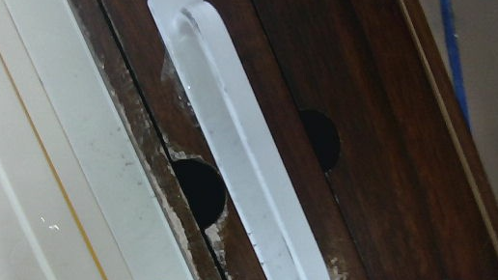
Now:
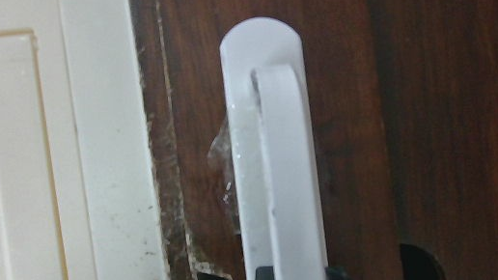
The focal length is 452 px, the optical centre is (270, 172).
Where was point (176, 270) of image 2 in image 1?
[155, 167]
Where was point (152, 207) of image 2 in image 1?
[120, 128]
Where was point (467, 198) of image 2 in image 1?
[334, 70]
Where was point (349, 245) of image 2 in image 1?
[269, 119]
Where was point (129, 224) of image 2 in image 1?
[106, 145]
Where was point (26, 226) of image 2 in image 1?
[21, 168]
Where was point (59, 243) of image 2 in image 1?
[53, 174]
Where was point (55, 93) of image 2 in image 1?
[14, 56]
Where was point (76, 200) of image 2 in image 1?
[58, 137]
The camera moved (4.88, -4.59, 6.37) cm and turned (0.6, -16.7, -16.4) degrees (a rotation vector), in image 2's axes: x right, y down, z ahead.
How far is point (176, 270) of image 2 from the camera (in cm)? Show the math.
Same point in image 1: (155, 167)
Lens distortion: small
With the camera's turn undone = (155, 167) rotated by (-0.6, 16.7, 16.4) degrees = (293, 159)
Parallax in x = 293 - 176 = 117 px
Pixels from centre = 293 - 270 = 23 px
Depth = (focal length · move right - pixels from centre · move ahead) / parallax = (452 · 4.88 - 23 · 6.37) / 117 = (2205.76 - 146.51) / 117 = 2059.25 / 117 = 17.6 cm
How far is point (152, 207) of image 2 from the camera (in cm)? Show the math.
Same point in image 1: (120, 128)
Lens distortion: small
With the camera's turn undone = (120, 128) rotated by (-0.6, 16.7, 16.4) degrees = (272, 114)
Parallax in x = 272 - 152 = 120 px
Pixels from centre = 272 - 270 = 2 px
Depth = (focal length · move right - pixels from centre · move ahead) / parallax = (452 · 4.88 - 2 · 6.37) / 120 = (2205.76 - 12.74) / 120 = 2193.02 / 120 = 18.3 cm
